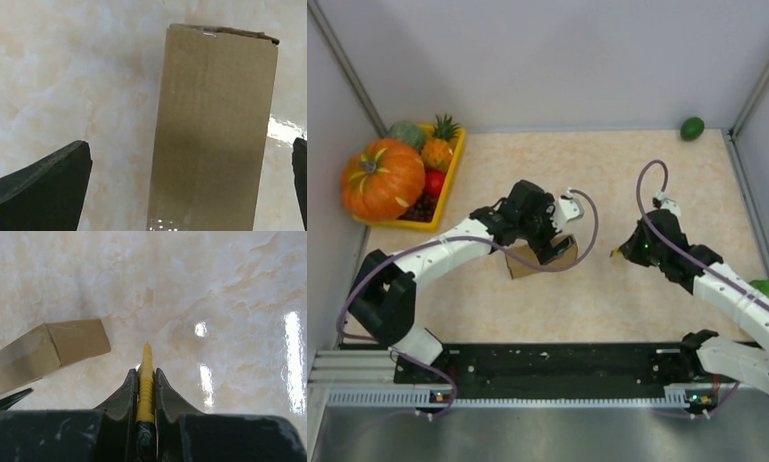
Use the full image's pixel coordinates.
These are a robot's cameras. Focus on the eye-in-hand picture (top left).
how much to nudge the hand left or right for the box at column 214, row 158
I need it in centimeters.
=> right by 1.2 centimeters
